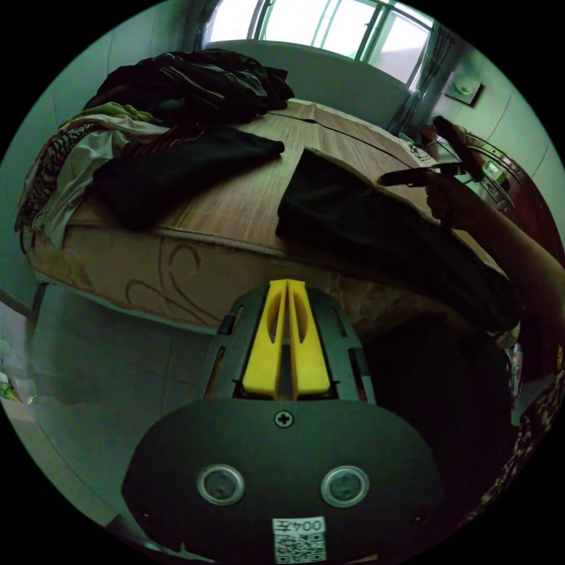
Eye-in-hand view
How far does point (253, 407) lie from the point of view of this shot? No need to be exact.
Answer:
5 centimetres.
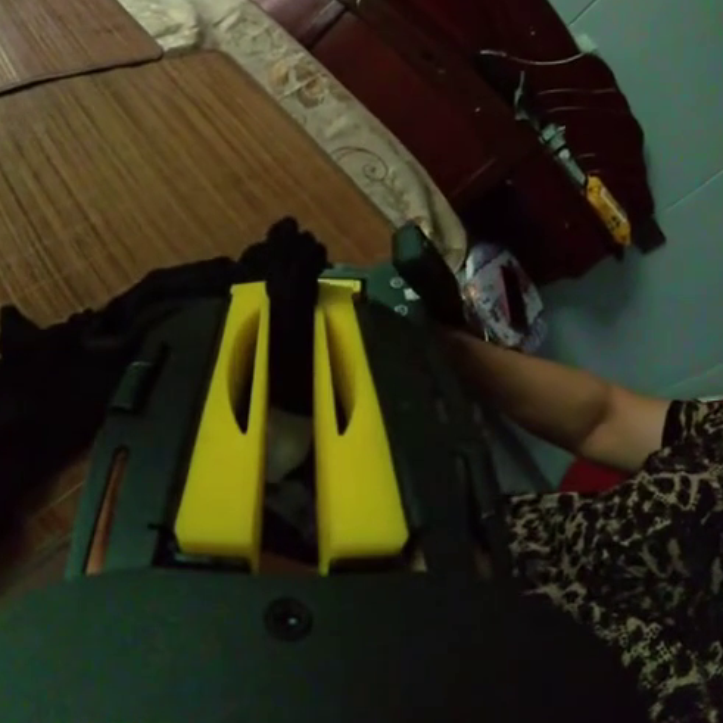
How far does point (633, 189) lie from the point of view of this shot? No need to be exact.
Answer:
119 centimetres.
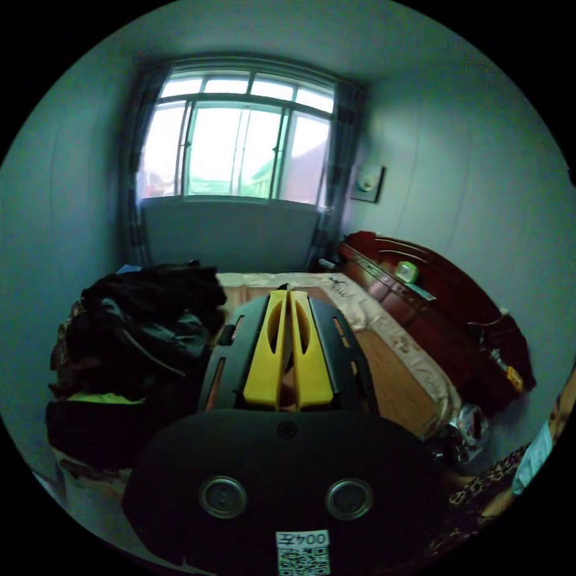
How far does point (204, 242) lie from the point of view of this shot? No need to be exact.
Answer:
250 centimetres.
